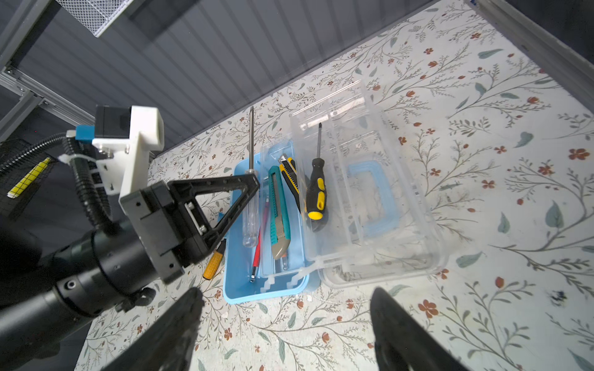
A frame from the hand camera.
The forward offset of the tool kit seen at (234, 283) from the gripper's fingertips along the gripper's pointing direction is 0.190 m.
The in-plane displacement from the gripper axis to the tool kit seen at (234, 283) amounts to 0.087 m to the left and 0.227 m down.
